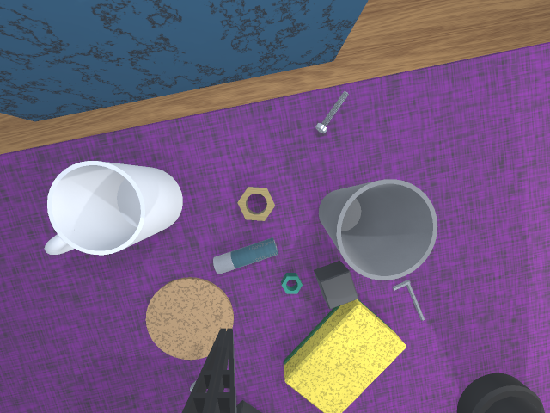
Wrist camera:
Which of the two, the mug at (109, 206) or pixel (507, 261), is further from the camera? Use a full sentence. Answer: Of the mug at (109, 206) and pixel (507, 261), the one sitting further away is pixel (507, 261).
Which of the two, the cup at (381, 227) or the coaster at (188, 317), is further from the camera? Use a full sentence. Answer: Of the cup at (381, 227) and the coaster at (188, 317), the one sitting further away is the coaster.
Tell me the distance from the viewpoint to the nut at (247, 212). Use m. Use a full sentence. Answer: The depth of the nut at (247, 212) is 0.225 m.
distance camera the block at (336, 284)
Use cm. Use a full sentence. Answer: From the lens, the block at (336, 284) is about 22.3 cm away.
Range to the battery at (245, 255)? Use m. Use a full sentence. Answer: Seen from the camera, the battery at (245, 255) lies at a depth of 0.229 m.
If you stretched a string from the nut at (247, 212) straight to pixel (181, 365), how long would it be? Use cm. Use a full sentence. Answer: Measured point to point, the nut at (247, 212) and pixel (181, 365) are 19.3 cm apart.
